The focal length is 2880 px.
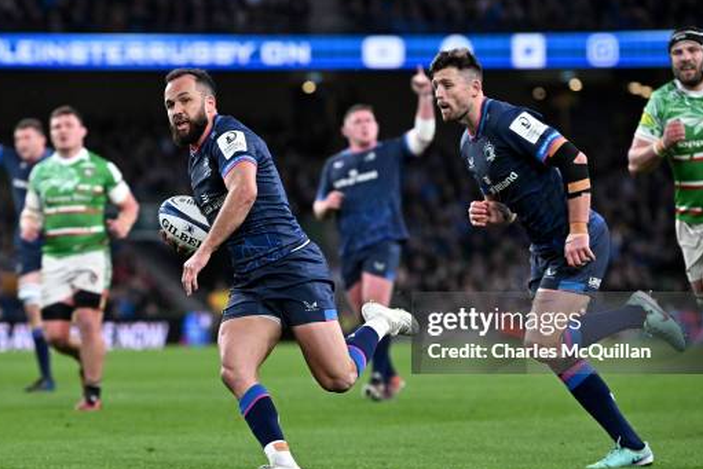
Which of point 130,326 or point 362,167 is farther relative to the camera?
point 130,326

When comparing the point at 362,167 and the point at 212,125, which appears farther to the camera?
the point at 362,167

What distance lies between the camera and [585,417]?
23712mm

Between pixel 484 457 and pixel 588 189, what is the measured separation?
8.59ft

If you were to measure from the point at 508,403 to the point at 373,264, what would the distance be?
2.22m

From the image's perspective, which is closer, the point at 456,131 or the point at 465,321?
the point at 465,321

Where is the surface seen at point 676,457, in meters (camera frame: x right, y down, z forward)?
(1.98, 1.36, 17.57)

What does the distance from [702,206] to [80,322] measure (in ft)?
25.3

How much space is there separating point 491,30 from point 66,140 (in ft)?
127

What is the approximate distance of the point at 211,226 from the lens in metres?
16.0

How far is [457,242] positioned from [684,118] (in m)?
48.3

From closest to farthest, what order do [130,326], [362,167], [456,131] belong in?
[362,167] < [130,326] < [456,131]

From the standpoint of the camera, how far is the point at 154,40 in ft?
203

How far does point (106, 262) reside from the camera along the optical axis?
2644cm

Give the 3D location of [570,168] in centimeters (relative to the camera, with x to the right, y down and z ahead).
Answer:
(123, -37, 1618)

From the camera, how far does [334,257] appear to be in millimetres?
68248

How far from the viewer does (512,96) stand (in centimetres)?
7759

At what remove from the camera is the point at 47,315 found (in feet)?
87.0

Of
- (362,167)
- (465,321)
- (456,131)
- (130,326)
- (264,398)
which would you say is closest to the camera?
(264,398)

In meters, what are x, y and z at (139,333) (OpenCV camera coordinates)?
(-4.18, 1.96, 56.85)

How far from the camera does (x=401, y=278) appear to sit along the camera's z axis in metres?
63.2

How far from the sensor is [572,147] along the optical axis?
1626 centimetres

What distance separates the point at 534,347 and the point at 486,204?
972mm
